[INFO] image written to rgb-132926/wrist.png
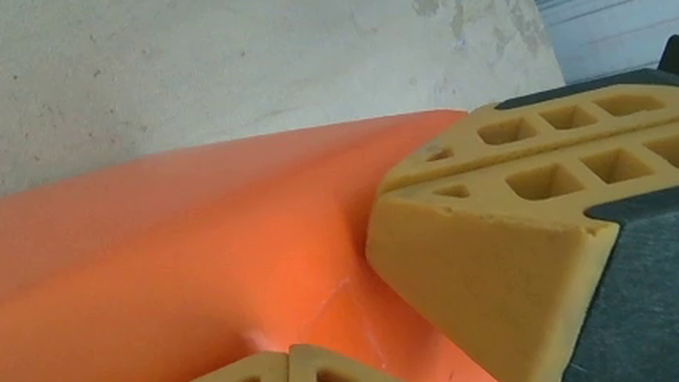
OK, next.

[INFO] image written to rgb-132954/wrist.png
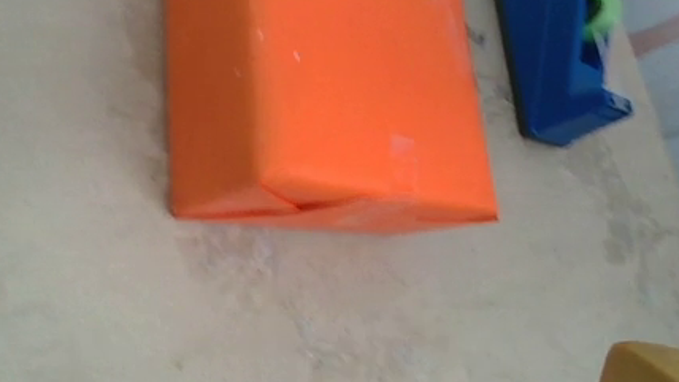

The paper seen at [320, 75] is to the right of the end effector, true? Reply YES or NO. YES
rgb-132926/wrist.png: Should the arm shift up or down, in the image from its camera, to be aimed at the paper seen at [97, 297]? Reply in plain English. Head up to aim at the paper seen at [97, 297].
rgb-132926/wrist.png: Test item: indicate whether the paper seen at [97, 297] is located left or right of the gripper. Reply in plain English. It's left for the paper seen at [97, 297].
